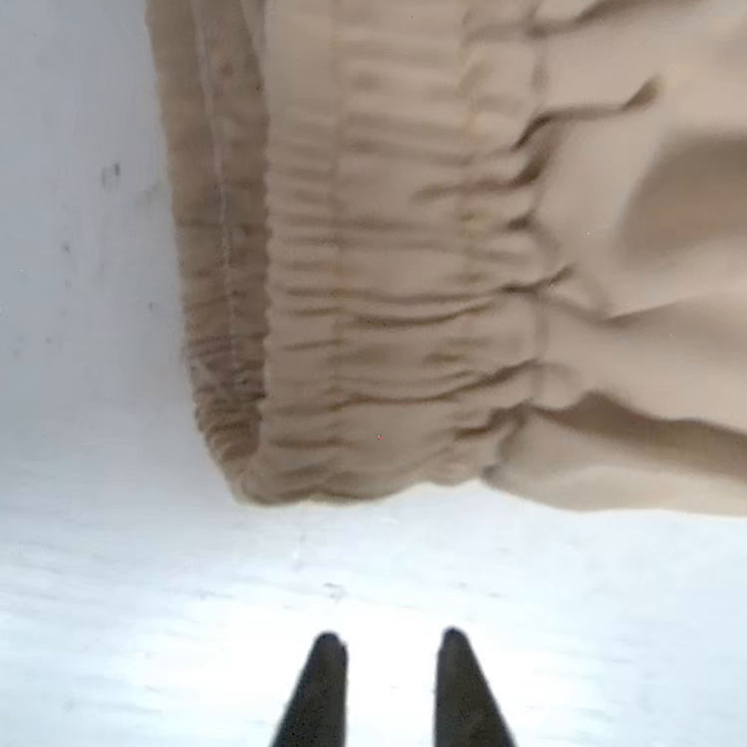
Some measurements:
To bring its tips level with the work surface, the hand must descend 5 cm.
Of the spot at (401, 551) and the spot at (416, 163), the spot at (416, 163) is higher.
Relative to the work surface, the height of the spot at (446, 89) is 4 cm.
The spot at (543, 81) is 4 cm above the work surface.
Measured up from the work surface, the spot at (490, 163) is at 4 cm.
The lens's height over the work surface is 14 cm.
